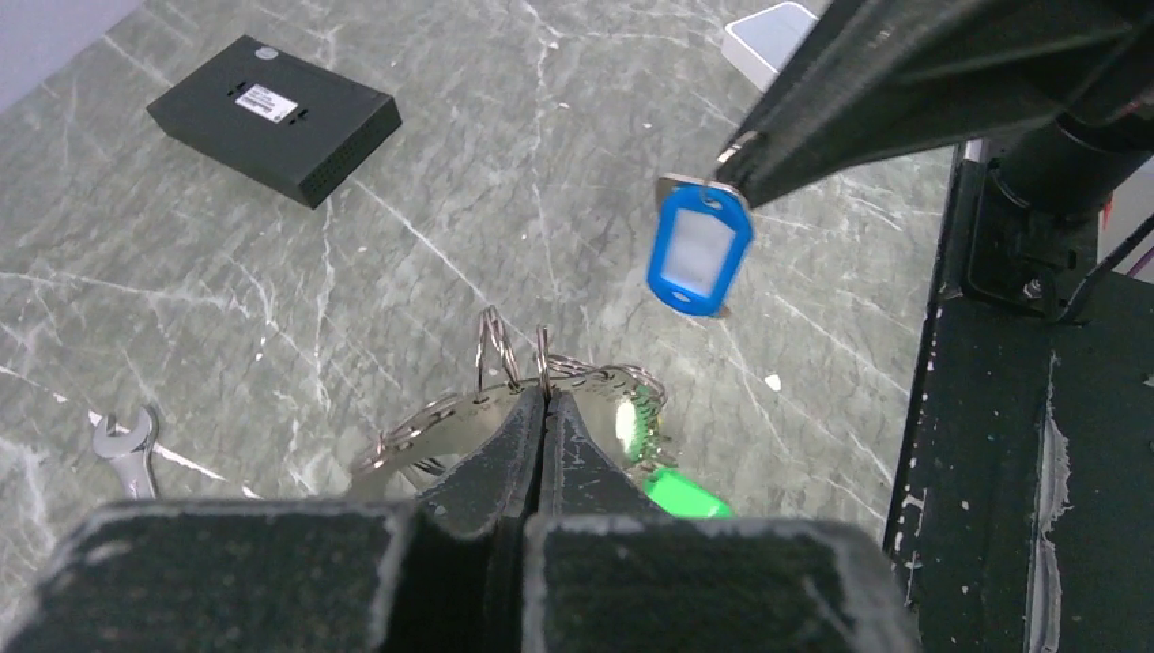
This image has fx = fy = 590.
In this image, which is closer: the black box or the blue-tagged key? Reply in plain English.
Should be the blue-tagged key.
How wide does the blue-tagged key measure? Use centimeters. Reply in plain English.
Approximately 2.1 cm.
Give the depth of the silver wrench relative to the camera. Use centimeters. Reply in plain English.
About 32.3 cm.
